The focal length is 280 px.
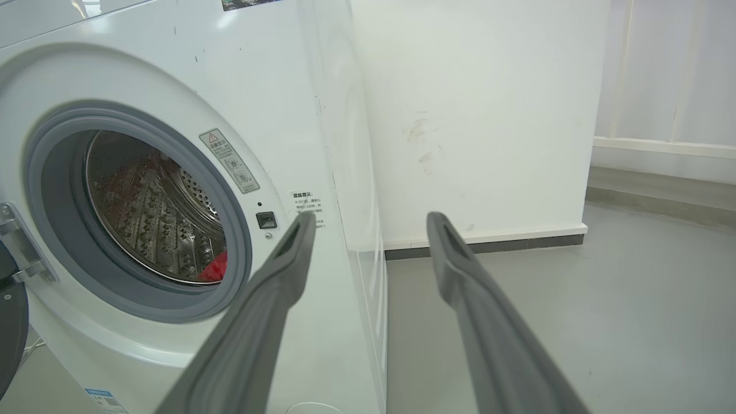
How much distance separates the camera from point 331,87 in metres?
0.339

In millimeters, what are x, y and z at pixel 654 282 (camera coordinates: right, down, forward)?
(820, 224, 770)

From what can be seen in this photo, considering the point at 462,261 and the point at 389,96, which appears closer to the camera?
the point at 462,261

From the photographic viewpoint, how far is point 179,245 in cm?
73.3

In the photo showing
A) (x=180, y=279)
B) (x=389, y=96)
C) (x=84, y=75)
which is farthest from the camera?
(x=389, y=96)

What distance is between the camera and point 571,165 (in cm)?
86.6

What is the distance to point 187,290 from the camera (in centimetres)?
51.2

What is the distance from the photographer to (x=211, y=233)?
2.527 ft

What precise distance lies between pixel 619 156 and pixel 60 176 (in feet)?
6.193

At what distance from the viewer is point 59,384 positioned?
0.592 meters

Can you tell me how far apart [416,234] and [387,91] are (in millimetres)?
496

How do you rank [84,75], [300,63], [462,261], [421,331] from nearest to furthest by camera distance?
[462,261] → [300,63] → [84,75] → [421,331]

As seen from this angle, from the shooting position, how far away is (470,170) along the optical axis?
909mm

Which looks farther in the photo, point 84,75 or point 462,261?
point 84,75

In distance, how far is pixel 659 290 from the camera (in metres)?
0.744

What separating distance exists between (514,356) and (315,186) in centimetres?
27.4

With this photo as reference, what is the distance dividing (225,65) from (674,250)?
1.314m

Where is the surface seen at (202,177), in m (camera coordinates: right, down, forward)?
(-0.198, -0.032, 0.341)

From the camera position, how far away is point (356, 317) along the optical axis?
39.3cm

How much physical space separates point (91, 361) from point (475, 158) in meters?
1.033

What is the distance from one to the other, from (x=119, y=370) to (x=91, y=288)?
0.174 meters

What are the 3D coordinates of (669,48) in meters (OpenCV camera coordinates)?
(1.186, -0.608, 1.038)
